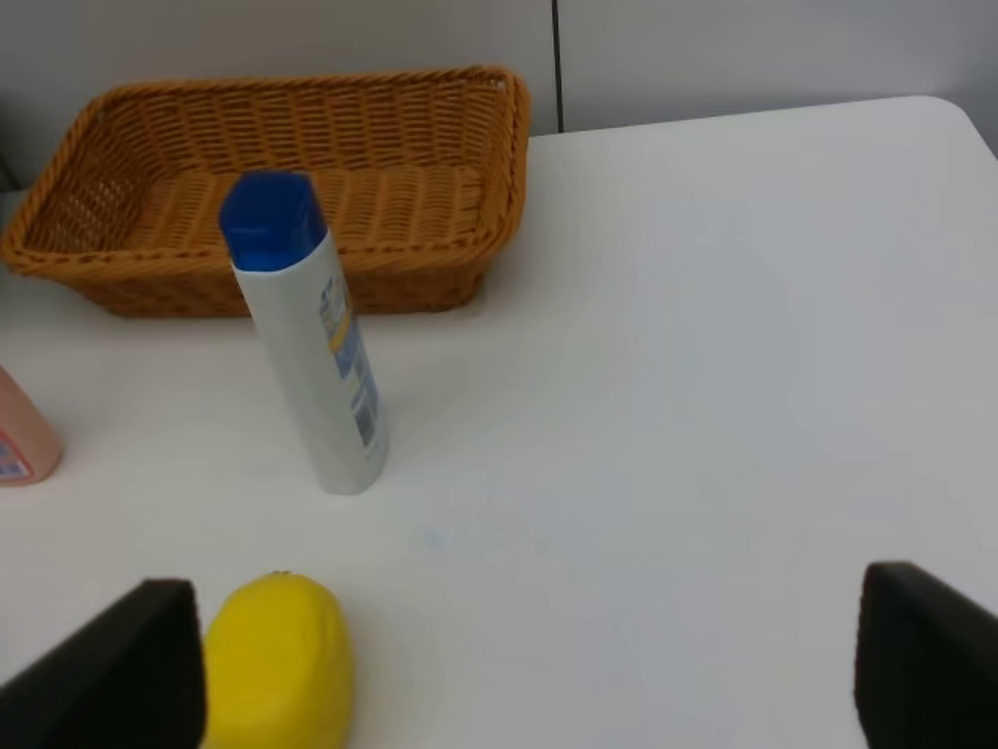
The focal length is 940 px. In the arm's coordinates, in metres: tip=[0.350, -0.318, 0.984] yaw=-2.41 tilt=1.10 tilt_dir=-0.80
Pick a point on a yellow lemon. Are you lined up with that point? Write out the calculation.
Yellow lemon: at (281, 662)
Spot straight below the gripper: below the image
Offset right in the image ≈ -0.104 m
Offset up in the image ≈ 0.096 m
Image right, in the arm's axes = (cos(yaw), sin(yaw)) = (cos(-2.41), sin(-2.41)) = (-0.744, -0.668)
Image up, in the arm's axes = (-sin(yaw), cos(yaw)) = (0.668, -0.744)
Move = offset right × image right + offset up × image up = -0.104 × (-0.744, -0.668) + 0.096 × (0.668, -0.744) = (0.142, -0.002) m
New position = tip + move = (0.350, -0.318) + (0.142, -0.002) = (0.492, -0.320) m
Length of the move = √(0.142² + (-0.002)²) = 0.142 m
Lined up (within 0.02 m)? 0.142 ≥ 0.02, so no
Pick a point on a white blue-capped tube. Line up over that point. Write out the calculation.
White blue-capped tube: at (312, 344)
Spot straight below the gripper: below the image
Offset right in the image ≈ -0.096 m
Offset up in the image ≈ 0.214 m
Image right, in the arm's axes = (cos(yaw), sin(yaw)) = (cos(-2.41), sin(-2.41)) = (-0.744, -0.668)
Image up, in the arm's axes = (-sin(yaw), cos(yaw)) = (0.668, -0.744)
Move = offset right × image right + offset up × image up = -0.096 × (-0.744, -0.668) + 0.214 × (0.668, -0.744) = (0.214, -0.095) m
New position = tip + move = (0.350, -0.318) + (0.214, -0.095) = (0.564, -0.413) m
Length of the move = √(0.214² + (-0.095)²) = 0.234 m
Lined up already (within 0.02 m)? 0.234 ≥ 0.02, so no
